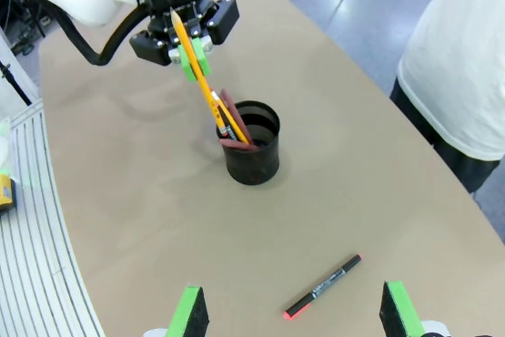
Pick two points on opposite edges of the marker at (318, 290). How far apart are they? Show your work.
True span ≈ 13.3 cm
Opposite edges: (285, 318), (360, 256)
Span in pixels = sqrt((360 - 285)^2 + (318 - 256)^2) = 97 px
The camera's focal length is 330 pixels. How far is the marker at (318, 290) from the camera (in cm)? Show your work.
Depth = focal length * true span / span in pixels = 330 * 13.3 / 97 = 45.2 cm
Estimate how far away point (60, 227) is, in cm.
58.6
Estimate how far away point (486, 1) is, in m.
0.42
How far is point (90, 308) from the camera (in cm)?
52.4
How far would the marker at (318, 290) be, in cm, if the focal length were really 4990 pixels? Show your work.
Depth = focal length * true span / span in pixels = 4990 * 13.3 / 97 = 684.2 cm
